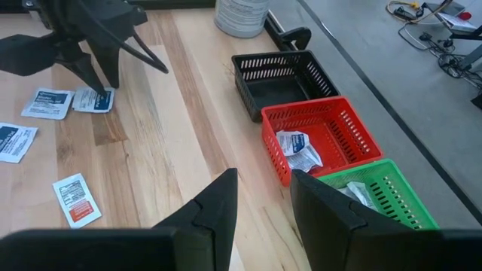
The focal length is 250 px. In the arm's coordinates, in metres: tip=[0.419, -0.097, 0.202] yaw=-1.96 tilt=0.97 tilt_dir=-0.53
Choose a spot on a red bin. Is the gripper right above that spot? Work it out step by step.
Red bin: at (320, 139)
Where the gripper would land: (212, 253)
Offset right in the image ~ 0.165 m
Offset up in the image ~ 0.176 m
Image right, in the arm's axes = (cos(yaw), sin(yaw)) = (cos(-1.96), sin(-1.96)) = (-0.379, -0.925)
Image up, in the arm's axes = (-sin(yaw), cos(yaw)) = (0.925, -0.379)
Move = offset right * image right + offset up * image up = 0.165 * (-0.379, -0.925) + 0.176 * (0.925, -0.379) = (0.100, -0.219) m
Goal = tip + move = (0.419, -0.097) + (0.100, -0.219) = (0.519, -0.316) m
Distance to move = sqrt(0.100**2 + (-0.219)**2) = 0.241 m
Lined up (within 0.02 m)? 0.241 >= 0.02, so no
